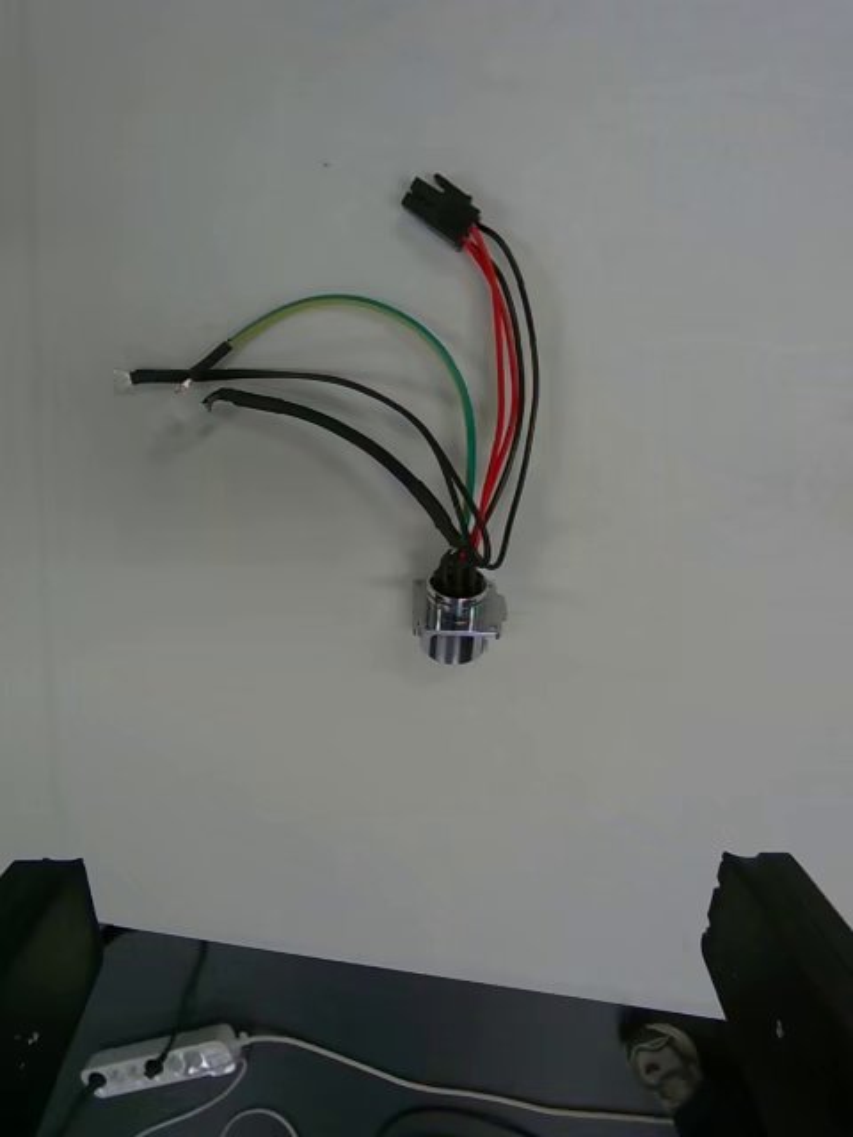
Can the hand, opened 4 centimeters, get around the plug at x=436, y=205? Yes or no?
Yes
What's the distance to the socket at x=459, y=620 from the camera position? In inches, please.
9.8 inches
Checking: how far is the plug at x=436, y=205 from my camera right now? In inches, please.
9.3 inches
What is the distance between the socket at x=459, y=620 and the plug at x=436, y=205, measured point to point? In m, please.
0.143 meters
